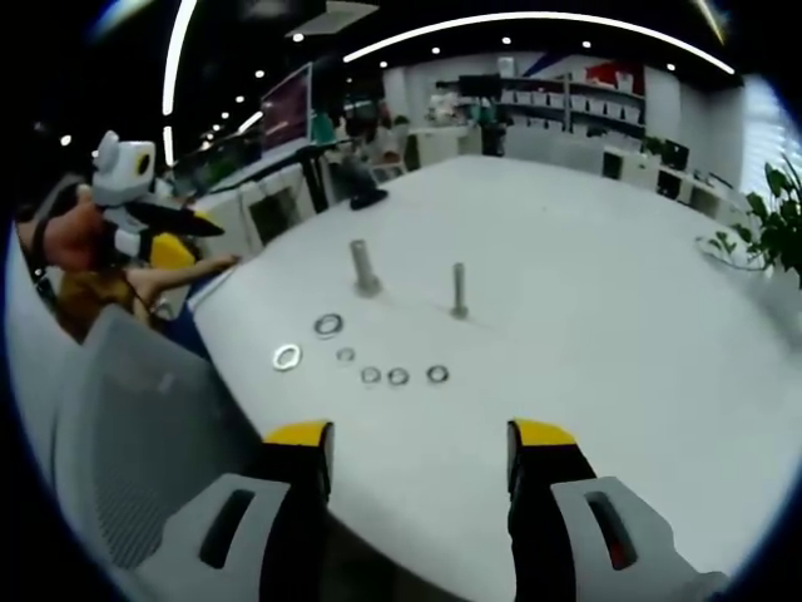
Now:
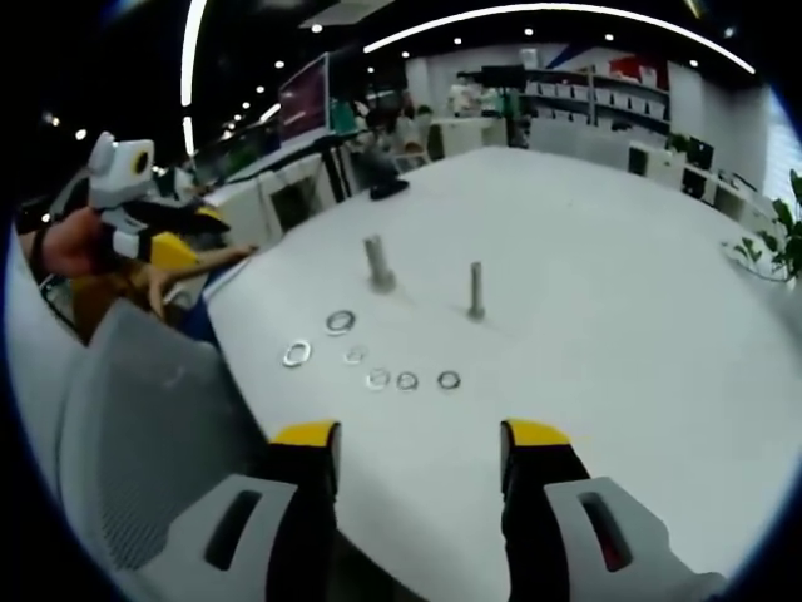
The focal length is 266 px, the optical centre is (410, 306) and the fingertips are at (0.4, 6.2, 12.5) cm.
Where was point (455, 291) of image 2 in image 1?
[439, 291]
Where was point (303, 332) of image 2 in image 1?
[292, 337]
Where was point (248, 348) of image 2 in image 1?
[237, 353]
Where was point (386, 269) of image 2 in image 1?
[371, 274]
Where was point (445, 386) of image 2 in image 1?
[434, 380]
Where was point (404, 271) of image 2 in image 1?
[387, 276]
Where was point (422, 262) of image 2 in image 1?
[406, 266]
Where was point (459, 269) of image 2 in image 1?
[442, 270]
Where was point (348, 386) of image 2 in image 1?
[340, 386]
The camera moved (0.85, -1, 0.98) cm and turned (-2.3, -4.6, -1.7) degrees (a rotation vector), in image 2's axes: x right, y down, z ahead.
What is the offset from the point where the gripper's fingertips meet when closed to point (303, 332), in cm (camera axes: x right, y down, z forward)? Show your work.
In image 1: (292, 337)
Lens distortion: too large to triangulate
Depth ≈ 28.4 cm
Right of the camera ≈ -12.1 cm
Down from the camera ≈ 3.0 cm
From the fingertips = (right, down, depth) − fingertips = (-12.1, 3.0, 28.4) − (0.4, 6.2, 12.5) = (-12.5, -3.2, 15.9) cm
Between the fingers? no
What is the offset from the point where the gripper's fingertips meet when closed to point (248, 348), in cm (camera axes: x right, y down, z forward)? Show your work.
In image 1: (237, 353)
Lens distortion: too large to triangulate
Depth ≈ 28.0 cm
Right of the camera ≈ -19.8 cm
Down from the camera ≈ 5.1 cm
From the fingertips = (right, down, depth) − fingertips = (-19.8, 5.1, 28.0) − (0.4, 6.2, 12.5) = (-20.2, -1.1, 15.5) cm
Between the fingers? no
